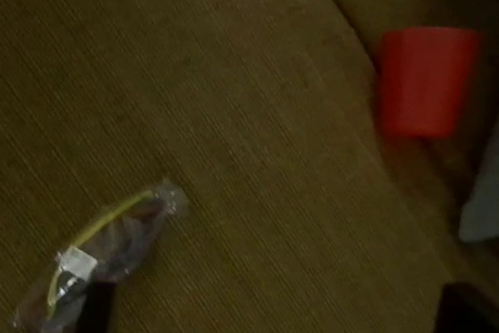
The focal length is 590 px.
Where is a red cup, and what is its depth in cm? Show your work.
Pixel: (424, 85)
Edge pixels: (424, 139), (427, 26)
Apparent size = sqrt((427 - 424)^2 + (139 - 26)^2) = 113 px
True size ≈ 8.9 cm
Depth = focal length * true size / apparent size = 590 * 8.9 / 113 = 46.5 cm
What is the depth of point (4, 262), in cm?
45.4
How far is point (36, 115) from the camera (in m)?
0.465
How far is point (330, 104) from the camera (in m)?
0.503
